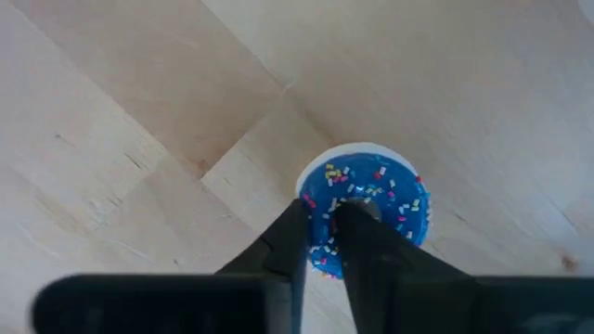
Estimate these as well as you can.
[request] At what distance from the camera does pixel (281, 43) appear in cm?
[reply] 10.4
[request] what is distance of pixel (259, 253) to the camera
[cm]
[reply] 6.6
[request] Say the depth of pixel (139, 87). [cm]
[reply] 10.8
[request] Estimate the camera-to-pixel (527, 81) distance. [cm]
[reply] 10.6
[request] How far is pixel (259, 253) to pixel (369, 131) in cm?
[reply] 6.5
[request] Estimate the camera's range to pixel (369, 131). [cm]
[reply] 11.0
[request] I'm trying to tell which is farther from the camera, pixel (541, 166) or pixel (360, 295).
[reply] pixel (541, 166)
